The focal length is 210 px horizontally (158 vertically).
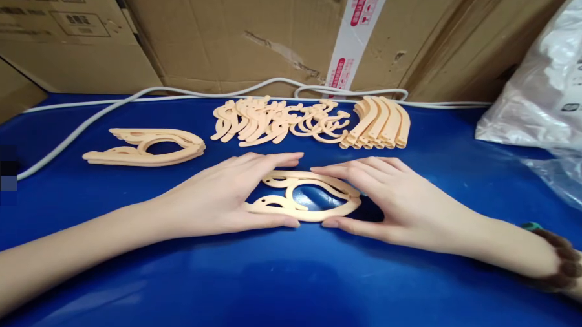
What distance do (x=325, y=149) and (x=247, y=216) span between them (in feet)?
0.551

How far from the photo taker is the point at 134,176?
0.238m

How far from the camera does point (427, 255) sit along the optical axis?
195 millimetres

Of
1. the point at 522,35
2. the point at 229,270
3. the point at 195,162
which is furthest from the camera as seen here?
the point at 522,35

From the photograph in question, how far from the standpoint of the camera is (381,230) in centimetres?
17.9

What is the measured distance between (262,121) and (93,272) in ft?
0.890

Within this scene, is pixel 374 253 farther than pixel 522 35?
No

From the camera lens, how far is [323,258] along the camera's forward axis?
18.7 centimetres

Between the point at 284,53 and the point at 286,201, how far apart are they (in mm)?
288

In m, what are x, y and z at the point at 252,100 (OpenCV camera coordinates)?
(-0.062, -0.133, 0.329)

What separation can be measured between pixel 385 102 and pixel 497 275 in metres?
0.295

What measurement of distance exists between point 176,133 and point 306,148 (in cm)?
17.5

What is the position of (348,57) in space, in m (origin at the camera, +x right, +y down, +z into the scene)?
(0.087, -0.214, 0.323)

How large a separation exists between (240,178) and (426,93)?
15.22 inches

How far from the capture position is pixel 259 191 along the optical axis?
0.742 ft

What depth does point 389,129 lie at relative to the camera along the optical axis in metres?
0.290

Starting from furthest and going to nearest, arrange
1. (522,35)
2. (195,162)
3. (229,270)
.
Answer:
1. (522,35)
2. (195,162)
3. (229,270)

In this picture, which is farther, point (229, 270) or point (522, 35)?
point (522, 35)

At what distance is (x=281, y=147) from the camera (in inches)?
11.25

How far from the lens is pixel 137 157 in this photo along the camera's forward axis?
9.50 inches

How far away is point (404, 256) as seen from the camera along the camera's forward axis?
0.193m

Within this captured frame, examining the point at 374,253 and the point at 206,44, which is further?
the point at 206,44

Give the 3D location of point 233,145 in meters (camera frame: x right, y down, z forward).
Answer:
(-0.079, -0.033, 0.280)
